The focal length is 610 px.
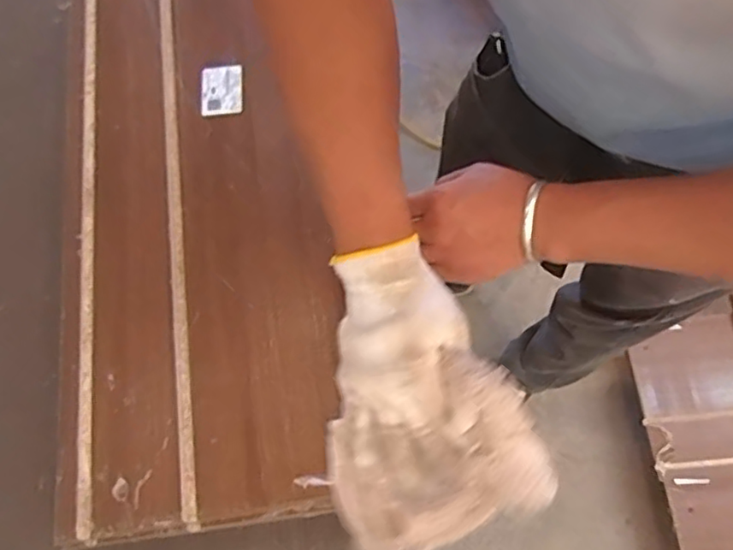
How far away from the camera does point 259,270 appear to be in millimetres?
548

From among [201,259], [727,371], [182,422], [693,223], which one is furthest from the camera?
[727,371]

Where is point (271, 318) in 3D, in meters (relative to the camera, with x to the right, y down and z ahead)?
(-0.082, 0.039, 0.523)

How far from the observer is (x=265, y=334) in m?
0.517

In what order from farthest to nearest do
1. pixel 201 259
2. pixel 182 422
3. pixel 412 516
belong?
1. pixel 201 259
2. pixel 182 422
3. pixel 412 516

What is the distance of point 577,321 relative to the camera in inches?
32.50

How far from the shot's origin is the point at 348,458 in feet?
1.481

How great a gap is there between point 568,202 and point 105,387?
39.8cm

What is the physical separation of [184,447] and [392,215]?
0.256m

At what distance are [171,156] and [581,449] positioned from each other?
951mm

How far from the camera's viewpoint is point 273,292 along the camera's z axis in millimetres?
537

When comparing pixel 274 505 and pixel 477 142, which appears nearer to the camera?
pixel 274 505

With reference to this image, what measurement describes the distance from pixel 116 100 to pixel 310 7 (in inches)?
13.70

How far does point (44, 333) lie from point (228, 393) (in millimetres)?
257

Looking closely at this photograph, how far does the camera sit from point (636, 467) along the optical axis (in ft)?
3.700

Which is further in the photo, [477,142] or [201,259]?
[477,142]

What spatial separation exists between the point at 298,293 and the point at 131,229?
172 millimetres

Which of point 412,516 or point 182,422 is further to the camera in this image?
point 182,422

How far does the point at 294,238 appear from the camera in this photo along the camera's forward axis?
1.846 ft

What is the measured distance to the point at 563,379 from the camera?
1.067 metres

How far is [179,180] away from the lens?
598 millimetres

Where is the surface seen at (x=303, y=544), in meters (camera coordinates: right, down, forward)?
(-0.057, 0.243, 0.526)

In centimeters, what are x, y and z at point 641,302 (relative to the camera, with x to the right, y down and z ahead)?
(31.6, 3.3, 69.1)
